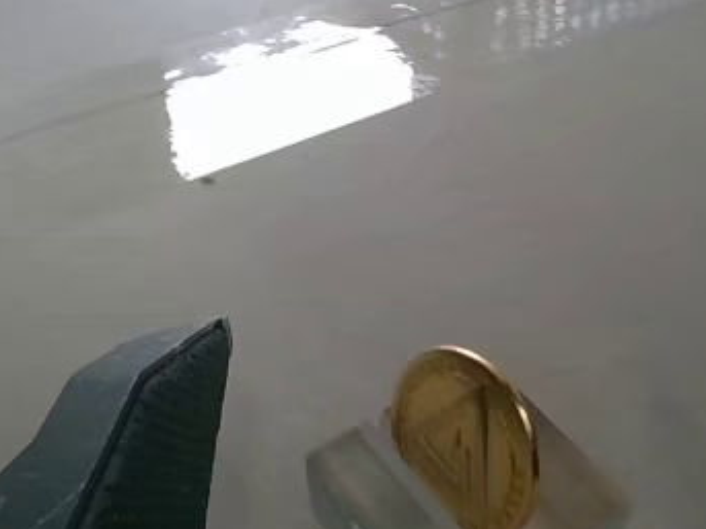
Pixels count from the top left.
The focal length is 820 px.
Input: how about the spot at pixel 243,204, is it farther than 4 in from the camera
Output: yes
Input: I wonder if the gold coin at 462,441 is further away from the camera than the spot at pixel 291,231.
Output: no
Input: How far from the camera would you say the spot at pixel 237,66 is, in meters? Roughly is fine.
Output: It's roughly 0.24 m from the lens.
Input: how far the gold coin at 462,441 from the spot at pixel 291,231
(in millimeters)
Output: I get 88 mm.
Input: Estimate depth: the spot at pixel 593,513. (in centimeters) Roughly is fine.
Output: 10 cm, roughly.
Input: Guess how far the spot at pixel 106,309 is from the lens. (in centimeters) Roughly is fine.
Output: The camera is 17 cm from the spot at pixel 106,309.
